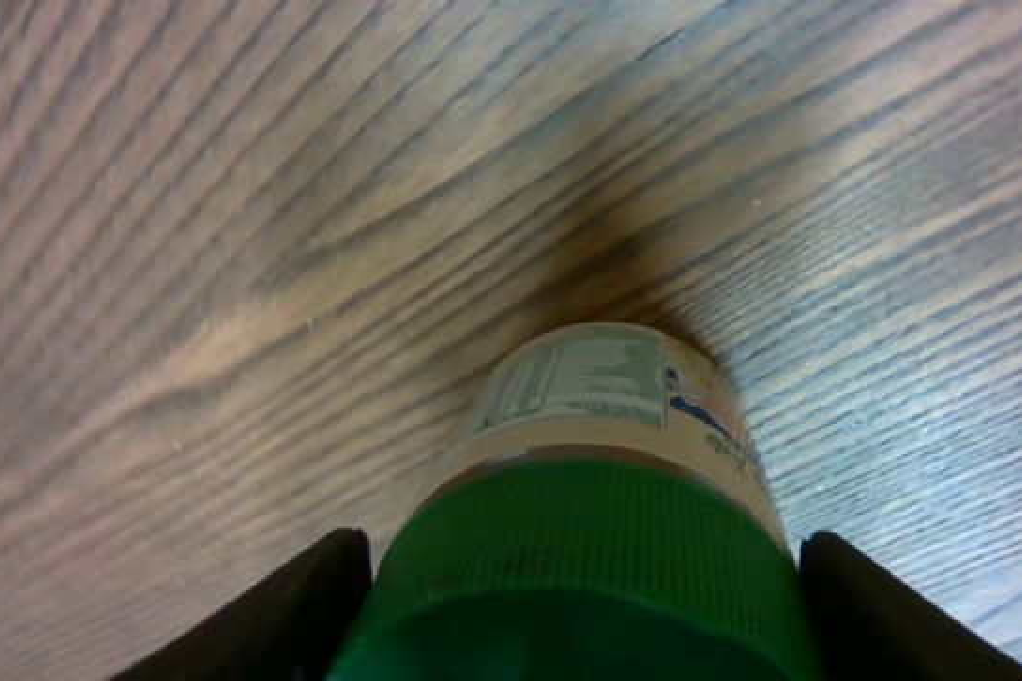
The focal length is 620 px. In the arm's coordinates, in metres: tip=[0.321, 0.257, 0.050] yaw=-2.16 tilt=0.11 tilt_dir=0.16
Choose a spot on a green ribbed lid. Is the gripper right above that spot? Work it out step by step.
Green ribbed lid: at (580, 570)
Going straight down, the gripper lands at: (607, 402)
Error right in the image ≈ 0.001 m
Error up in the image ≈ 0.019 m (measured in the arm's xy plane; from this camera angle, the point appears below the landing spot)
Image right, in the arm's axes = (cos(yaw), sin(yaw)) = (cos(-2.16), sin(-2.16)) = (-0.556, -0.831)
Image up, in the arm's axes = (-sin(yaw), cos(yaw)) = (0.831, -0.556)
Move = error right * image right + error up * image up = 0.001 * (-0.556, -0.831) + 0.019 * (0.831, -0.556) = (0.015, -0.011) m
Target = tip + move = (0.321, 0.257) + (0.015, -0.011) = (0.336, 0.246) m
Length of the move = sqrt(0.015^2 + (-0.011)^2) = 0.019 m
Lined up (within 0.02 m)? 0.019 < 0.02, so yes
